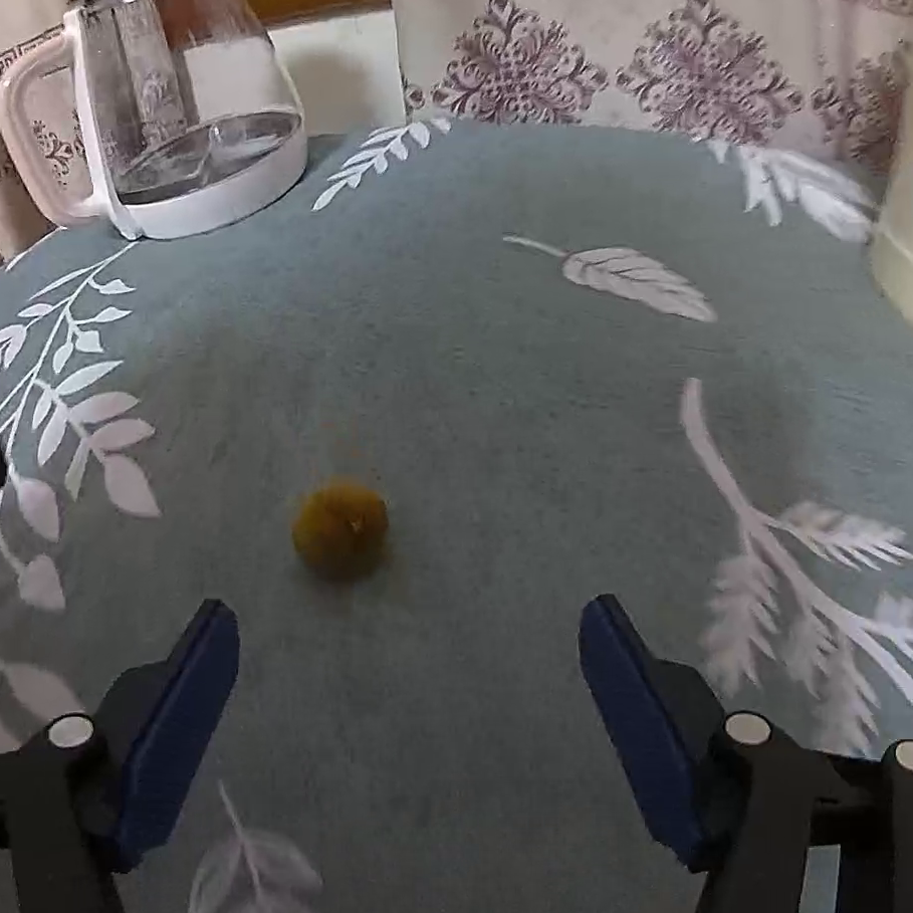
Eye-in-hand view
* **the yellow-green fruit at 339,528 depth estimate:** 16.8 centimeters
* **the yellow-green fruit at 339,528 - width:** 2.6 centimeters
